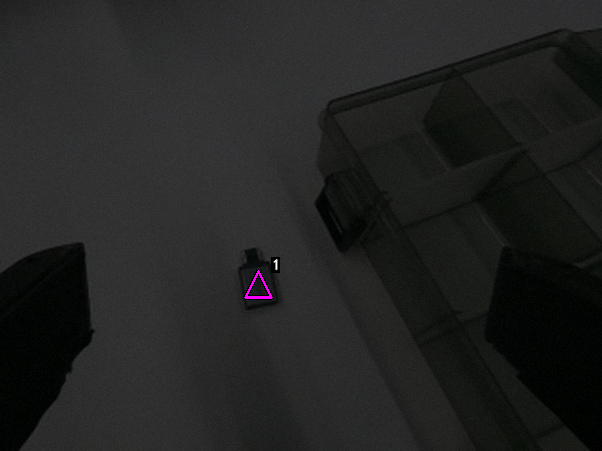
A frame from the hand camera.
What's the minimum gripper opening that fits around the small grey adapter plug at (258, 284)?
~1.5 cm
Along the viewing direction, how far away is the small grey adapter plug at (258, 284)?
~17.4 cm
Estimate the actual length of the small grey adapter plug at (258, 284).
~2.6 cm
